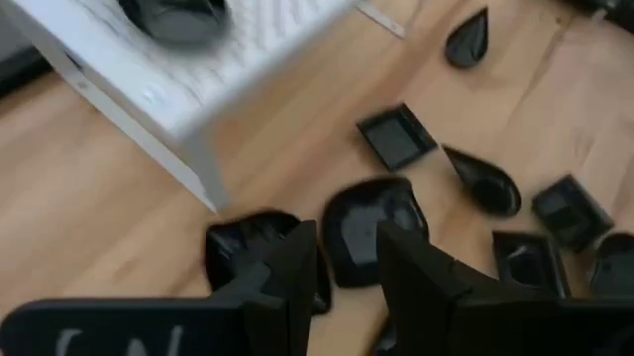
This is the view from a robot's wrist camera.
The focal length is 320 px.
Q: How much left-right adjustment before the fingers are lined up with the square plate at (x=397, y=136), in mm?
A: 68 millimeters right, roughly.
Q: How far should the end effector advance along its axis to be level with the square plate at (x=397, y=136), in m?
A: Around 0.225 meters forward.
